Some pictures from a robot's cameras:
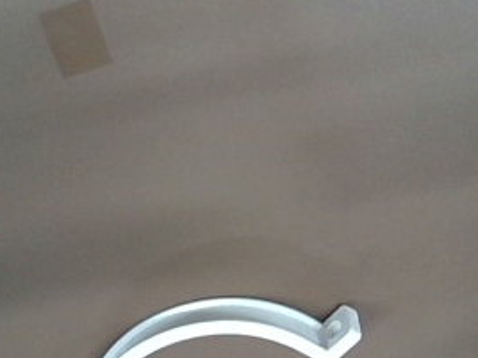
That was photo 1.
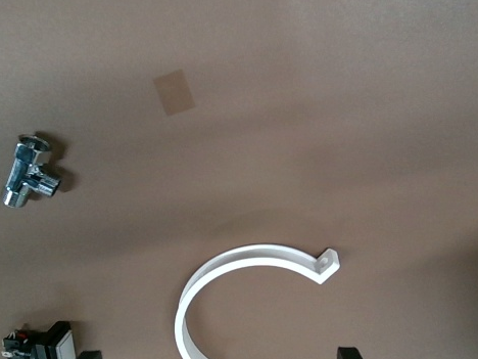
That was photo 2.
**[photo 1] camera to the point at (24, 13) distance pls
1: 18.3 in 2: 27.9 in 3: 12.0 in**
3

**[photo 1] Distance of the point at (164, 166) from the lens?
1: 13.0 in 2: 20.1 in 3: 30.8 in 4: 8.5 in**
1

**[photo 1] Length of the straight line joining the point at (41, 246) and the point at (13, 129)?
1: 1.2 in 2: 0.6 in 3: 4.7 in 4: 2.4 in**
4

